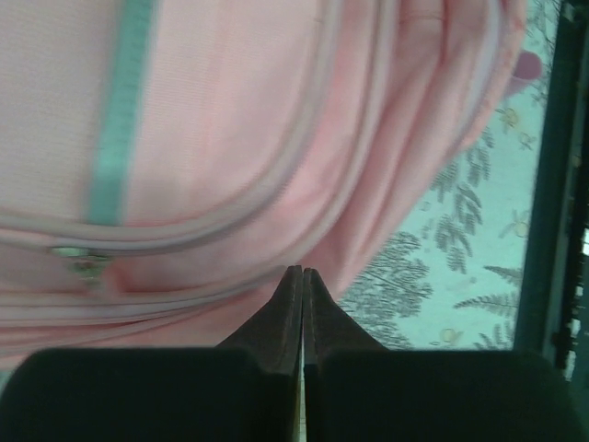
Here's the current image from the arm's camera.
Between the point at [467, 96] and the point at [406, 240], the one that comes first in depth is the point at [467, 96].
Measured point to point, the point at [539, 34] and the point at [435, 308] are 169 mm apart.
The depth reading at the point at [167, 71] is 121 mm.
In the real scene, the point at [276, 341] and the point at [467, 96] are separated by 123 mm, point to point.
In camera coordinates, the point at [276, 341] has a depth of 81 mm.
